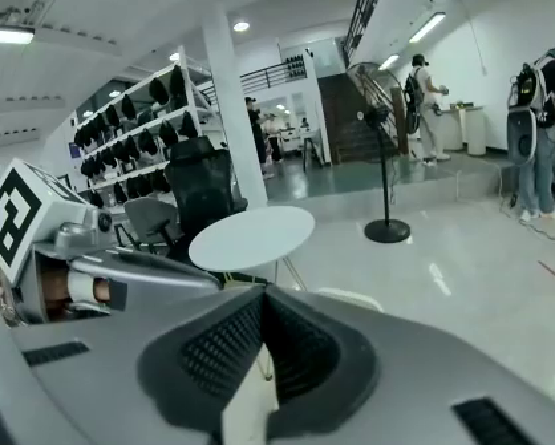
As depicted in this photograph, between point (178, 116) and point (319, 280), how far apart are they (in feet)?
5.645

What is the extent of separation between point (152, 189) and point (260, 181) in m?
1.178

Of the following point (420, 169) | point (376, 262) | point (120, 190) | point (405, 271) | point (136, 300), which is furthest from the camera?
point (420, 169)

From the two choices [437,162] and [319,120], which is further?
[319,120]

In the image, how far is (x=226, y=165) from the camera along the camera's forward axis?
54.52 inches

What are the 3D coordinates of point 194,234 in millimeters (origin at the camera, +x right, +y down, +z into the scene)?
(-600, 98, 1397)

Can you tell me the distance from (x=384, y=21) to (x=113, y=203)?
5.178 metres

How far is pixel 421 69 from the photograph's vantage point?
6.629ft

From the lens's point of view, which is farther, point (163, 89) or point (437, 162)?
point (437, 162)

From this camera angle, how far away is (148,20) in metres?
1.337

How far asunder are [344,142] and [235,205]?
3.069 m

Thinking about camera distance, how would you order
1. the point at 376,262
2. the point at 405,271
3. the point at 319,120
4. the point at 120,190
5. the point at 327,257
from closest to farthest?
the point at 405,271 → the point at 376,262 → the point at 327,257 → the point at 120,190 → the point at 319,120

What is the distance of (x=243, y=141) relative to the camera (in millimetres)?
1964

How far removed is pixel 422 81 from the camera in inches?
82.27

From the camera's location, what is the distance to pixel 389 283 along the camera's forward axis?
3.867 feet

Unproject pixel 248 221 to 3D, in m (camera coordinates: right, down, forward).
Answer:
(-0.123, -0.004, 0.859)

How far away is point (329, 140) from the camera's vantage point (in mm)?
3649

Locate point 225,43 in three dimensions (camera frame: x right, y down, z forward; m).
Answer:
(-0.543, -1.838, 1.528)

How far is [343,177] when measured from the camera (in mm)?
2638

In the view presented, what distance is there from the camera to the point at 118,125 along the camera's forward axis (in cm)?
161.2

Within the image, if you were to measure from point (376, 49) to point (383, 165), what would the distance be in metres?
4.216

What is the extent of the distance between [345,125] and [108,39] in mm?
4239
